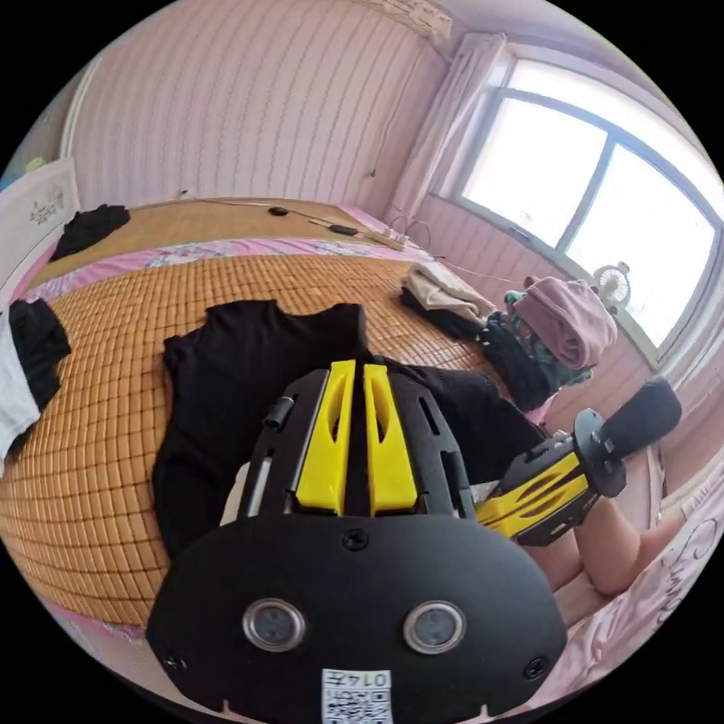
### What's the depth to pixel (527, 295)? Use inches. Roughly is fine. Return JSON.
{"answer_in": 19}

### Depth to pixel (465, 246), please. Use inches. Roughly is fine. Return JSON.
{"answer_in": 59}

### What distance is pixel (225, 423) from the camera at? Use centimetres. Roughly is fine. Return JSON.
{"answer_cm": 28}

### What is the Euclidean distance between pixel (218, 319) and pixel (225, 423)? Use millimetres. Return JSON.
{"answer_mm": 241}

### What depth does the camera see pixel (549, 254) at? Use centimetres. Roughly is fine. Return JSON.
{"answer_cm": 107}

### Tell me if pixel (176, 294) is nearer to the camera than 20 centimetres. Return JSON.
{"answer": false}

